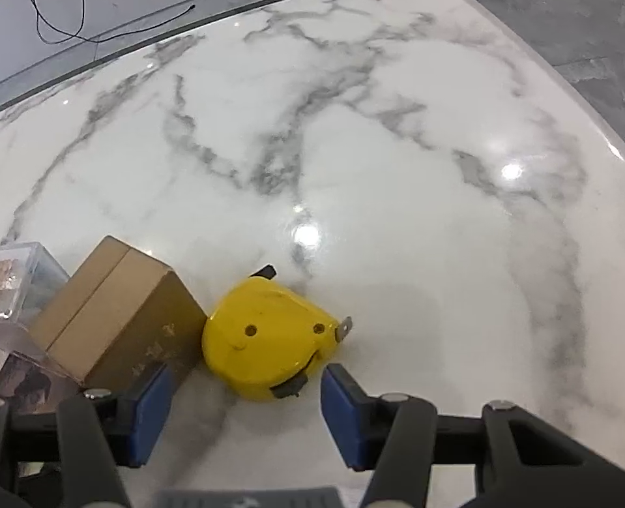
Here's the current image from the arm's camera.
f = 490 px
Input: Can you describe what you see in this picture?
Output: A yellow tape measure, a brown cardboard box and some clear plastic containers sit on a glossy white marble-patterned surface, with my gripper's dark fingers and blue pads in the foreground.
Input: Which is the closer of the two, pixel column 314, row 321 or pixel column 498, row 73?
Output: pixel column 314, row 321
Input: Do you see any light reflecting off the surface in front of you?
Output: Yes, bright spots of light are reflecting off it.
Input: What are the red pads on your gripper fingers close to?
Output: The pads on my gripper fingers are blue, not red, and they're close to the tape measure and the box.
